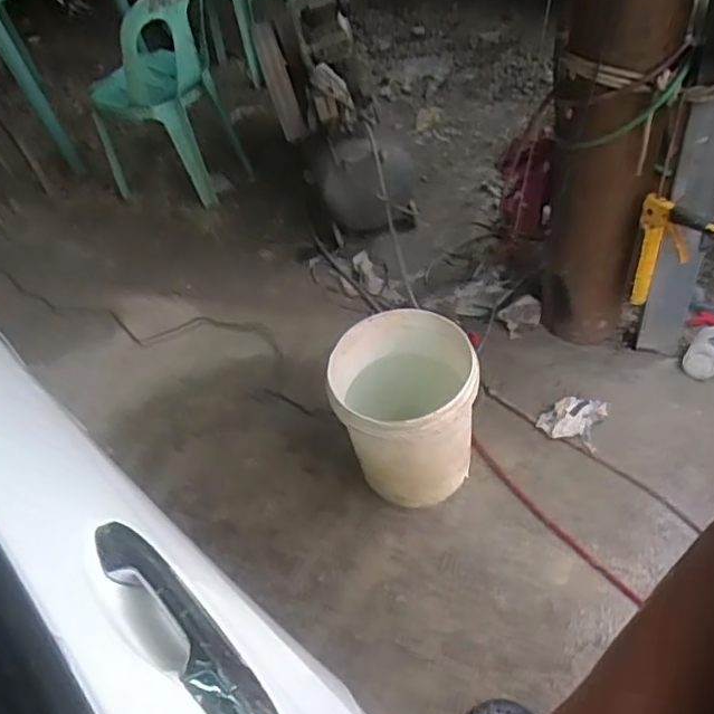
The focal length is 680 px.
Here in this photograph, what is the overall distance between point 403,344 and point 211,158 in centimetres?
145.6

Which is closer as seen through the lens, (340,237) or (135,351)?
(135,351)

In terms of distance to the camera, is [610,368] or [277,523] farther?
[610,368]

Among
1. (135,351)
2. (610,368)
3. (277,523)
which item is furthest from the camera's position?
(135,351)

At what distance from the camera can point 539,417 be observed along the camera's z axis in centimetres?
170.2

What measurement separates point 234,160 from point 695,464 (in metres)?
1.969

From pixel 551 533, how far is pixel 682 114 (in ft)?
3.020

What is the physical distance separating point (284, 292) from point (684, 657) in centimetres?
188.1

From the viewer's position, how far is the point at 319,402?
1.837 m

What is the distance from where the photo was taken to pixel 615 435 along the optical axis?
63.84 inches

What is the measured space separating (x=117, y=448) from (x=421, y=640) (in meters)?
0.965

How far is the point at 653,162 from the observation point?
4.877 feet

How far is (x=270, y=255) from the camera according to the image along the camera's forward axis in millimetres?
2373

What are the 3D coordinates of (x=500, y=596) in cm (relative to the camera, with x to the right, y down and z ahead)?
(30.7, 51.5, 140.8)

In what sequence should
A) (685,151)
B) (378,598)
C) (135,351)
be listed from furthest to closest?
(135,351) → (378,598) → (685,151)

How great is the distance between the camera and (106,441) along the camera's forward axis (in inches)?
72.58

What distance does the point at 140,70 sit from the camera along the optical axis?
245.1 cm

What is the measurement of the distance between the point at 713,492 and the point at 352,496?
2.792ft

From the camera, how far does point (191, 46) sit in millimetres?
2356

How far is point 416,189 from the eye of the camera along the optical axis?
237.8 cm

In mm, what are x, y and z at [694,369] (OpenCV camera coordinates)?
(895, 32, 1731)

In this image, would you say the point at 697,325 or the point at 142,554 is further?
the point at 697,325

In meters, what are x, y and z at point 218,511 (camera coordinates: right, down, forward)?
(-0.337, 0.379, 1.667)
